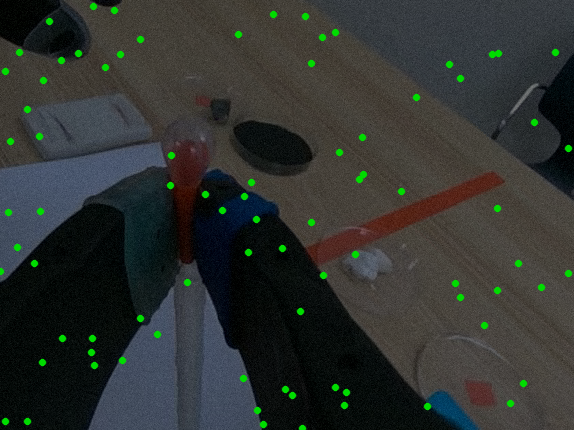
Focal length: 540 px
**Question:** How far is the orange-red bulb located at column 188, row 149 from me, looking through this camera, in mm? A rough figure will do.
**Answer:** 113

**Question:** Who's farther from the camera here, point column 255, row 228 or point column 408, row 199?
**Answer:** point column 408, row 199

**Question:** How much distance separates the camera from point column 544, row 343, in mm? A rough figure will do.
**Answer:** 467

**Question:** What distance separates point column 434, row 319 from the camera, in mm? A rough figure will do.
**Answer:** 446

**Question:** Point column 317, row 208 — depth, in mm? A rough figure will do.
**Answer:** 497

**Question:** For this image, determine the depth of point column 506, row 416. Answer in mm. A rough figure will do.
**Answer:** 400

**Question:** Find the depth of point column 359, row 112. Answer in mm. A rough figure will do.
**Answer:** 646

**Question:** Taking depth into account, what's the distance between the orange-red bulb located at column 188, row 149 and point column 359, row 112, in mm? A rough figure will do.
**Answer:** 555

